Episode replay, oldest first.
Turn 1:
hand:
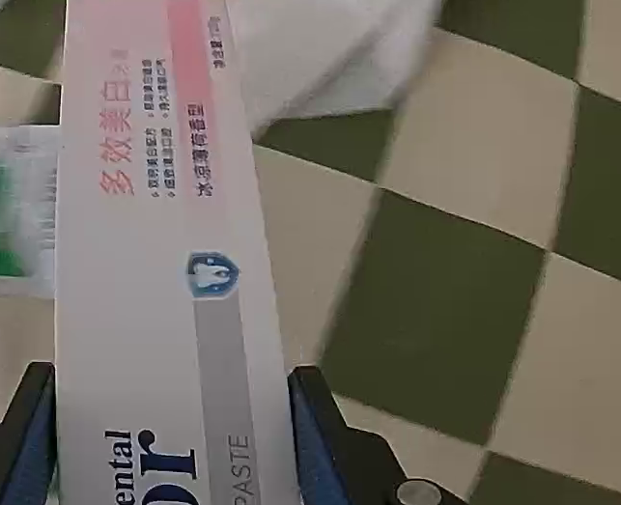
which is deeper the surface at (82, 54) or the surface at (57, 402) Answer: the surface at (82, 54)
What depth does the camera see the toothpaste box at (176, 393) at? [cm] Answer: 10.9 cm
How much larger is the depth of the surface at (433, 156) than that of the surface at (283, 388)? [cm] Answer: 11.3 cm
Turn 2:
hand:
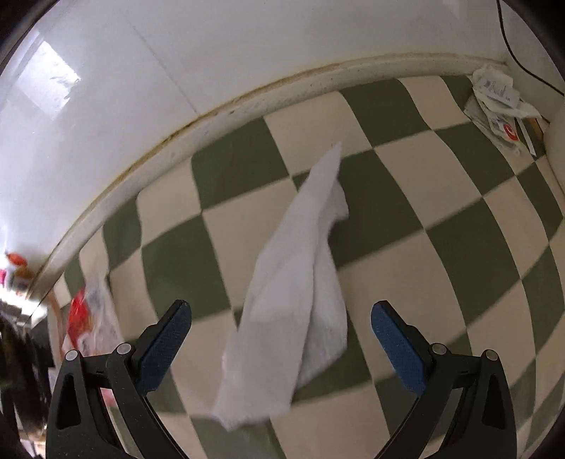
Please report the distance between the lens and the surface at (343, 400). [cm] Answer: 17.1 cm
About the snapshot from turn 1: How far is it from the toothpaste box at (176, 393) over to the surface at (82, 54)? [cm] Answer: 9.4 cm
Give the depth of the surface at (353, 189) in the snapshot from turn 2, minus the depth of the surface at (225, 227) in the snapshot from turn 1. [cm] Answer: 10.1 cm
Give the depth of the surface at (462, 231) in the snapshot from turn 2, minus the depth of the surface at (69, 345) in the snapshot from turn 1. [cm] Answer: 7.0 cm
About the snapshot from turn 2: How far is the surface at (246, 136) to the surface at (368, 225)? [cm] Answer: 20.8 cm
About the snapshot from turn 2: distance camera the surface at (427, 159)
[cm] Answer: 21.3 cm
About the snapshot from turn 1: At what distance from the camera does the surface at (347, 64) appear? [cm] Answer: 22.9 cm
